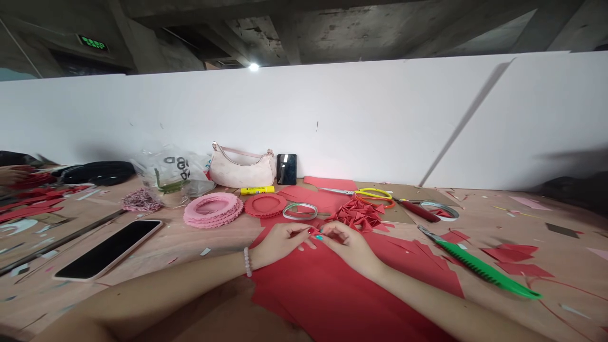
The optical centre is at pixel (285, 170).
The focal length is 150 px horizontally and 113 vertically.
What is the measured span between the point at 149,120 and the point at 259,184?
0.589 metres

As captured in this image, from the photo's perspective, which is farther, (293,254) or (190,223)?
(190,223)

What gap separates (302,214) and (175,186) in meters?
0.368

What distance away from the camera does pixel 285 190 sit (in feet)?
1.797

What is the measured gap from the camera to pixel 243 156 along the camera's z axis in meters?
0.613

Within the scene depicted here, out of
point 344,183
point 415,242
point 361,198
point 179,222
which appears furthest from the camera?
point 344,183

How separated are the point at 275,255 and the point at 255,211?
182mm

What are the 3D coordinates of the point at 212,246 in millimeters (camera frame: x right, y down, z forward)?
(-158, 220, 323)

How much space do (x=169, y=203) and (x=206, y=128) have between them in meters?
0.385

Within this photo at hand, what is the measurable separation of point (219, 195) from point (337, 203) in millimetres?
374

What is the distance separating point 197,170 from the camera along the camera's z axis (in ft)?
1.638

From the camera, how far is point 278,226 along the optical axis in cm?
28.5

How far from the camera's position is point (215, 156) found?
1.714 feet

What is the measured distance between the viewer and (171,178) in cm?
42.5

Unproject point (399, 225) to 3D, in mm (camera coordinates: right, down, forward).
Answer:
(291, 191, 382)

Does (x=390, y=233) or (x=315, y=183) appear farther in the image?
(x=315, y=183)

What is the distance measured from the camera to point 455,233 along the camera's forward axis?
0.361 m

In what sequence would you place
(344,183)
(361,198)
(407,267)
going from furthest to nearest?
(344,183) > (361,198) > (407,267)

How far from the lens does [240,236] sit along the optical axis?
13.68 inches

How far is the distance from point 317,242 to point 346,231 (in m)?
0.067

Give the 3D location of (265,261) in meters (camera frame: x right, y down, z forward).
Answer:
(-0.033, 0.202, 0.246)

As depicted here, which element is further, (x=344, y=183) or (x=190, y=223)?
(x=344, y=183)

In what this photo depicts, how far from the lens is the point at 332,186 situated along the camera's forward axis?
0.557 m
